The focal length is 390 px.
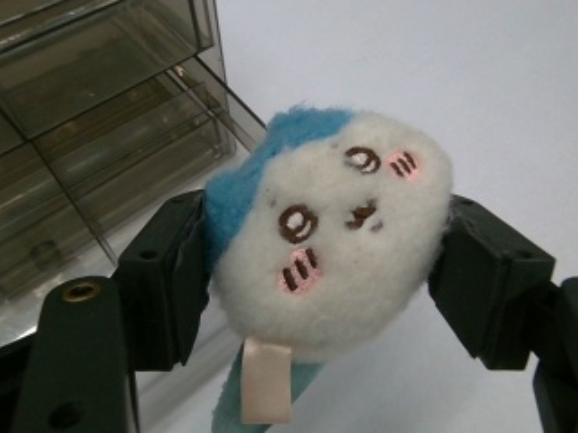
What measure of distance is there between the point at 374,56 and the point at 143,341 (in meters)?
0.246

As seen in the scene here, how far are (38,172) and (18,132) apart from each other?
1.12 inches

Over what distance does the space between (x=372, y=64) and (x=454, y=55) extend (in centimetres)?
5.8

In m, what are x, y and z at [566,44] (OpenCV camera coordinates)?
(0.197, -0.123, 0.275)

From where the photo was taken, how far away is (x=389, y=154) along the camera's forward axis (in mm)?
79

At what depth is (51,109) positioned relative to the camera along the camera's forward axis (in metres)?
0.132

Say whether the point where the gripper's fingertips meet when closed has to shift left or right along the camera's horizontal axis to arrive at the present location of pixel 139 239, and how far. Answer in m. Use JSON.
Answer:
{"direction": "left", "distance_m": 0.040}

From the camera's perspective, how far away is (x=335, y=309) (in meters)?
0.071

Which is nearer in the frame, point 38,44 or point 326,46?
point 38,44

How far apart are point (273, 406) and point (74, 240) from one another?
0.496ft

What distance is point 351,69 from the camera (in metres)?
0.256

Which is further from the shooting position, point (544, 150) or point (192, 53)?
point (544, 150)

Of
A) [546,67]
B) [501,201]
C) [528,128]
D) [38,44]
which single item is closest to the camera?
[38,44]

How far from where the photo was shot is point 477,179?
0.215 meters

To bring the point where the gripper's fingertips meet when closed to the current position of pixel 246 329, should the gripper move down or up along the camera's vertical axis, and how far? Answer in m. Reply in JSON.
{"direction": "down", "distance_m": 0.019}

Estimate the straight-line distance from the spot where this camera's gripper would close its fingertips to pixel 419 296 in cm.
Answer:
9.4

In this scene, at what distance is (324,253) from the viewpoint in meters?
0.071

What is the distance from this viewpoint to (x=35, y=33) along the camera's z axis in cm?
11.4

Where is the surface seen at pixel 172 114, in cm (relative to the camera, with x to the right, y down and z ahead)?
(-5.3, -4.6, 17.7)

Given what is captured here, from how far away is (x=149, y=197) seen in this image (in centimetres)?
20.4

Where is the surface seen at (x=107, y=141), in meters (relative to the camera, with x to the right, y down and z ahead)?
(-0.078, -0.032, 0.168)

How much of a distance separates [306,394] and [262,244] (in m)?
0.112

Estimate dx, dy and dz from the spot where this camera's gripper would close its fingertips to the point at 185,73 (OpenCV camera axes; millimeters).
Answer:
(-54, -61, 50)

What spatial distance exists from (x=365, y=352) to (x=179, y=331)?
117mm

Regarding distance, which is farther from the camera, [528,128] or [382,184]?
[528,128]

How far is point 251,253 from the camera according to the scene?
73mm

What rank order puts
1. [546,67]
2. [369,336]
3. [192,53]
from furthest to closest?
[546,67] → [192,53] → [369,336]
